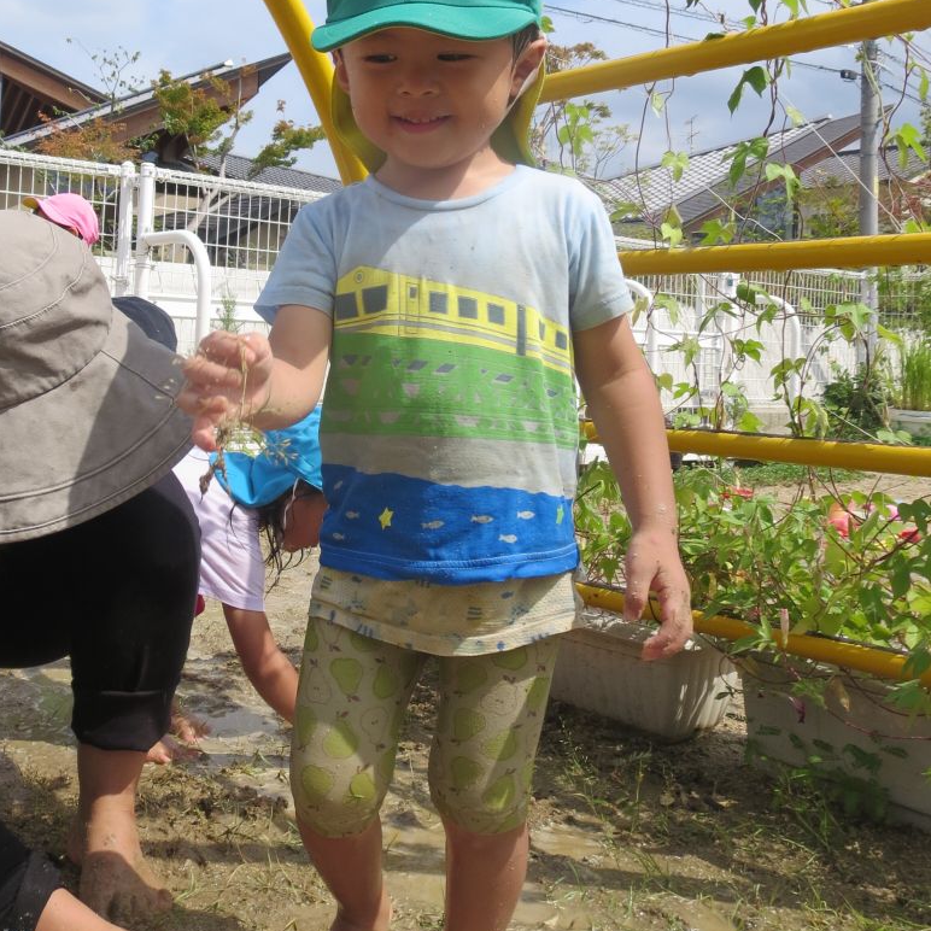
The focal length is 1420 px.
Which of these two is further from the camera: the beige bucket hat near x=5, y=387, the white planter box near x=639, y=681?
The white planter box.
